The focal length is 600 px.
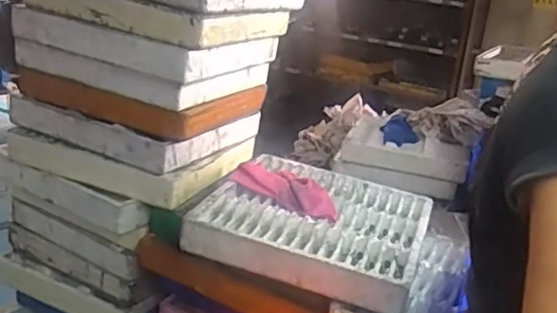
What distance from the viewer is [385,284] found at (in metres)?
1.274

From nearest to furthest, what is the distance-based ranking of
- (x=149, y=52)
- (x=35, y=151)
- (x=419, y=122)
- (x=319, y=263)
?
(x=319, y=263) < (x=149, y=52) < (x=35, y=151) < (x=419, y=122)

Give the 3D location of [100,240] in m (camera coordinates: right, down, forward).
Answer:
(-0.517, 0.244, 1.754)

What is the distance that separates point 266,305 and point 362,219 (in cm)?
34.6

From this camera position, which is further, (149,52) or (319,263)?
(149,52)

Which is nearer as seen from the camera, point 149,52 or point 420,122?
point 149,52

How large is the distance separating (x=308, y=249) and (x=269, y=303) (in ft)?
0.536

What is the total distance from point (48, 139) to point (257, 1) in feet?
2.252

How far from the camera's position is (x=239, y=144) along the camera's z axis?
1.891 meters

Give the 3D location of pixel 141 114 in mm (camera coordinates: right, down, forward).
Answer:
(-357, -110, 1585)

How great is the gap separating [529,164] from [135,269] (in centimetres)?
129.1

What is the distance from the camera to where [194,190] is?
5.455 feet

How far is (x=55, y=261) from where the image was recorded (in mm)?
1844

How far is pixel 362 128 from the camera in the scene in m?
2.759

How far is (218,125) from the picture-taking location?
1.747 metres

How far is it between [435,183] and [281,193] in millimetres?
946

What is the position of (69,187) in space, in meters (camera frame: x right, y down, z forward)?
(-0.573, 0.085, 1.667)

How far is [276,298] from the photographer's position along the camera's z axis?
4.623 ft

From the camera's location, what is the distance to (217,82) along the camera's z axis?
165.5 centimetres

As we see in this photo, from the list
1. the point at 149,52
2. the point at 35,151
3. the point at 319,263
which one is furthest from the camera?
the point at 35,151

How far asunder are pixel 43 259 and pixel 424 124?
1713mm

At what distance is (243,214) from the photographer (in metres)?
1.510
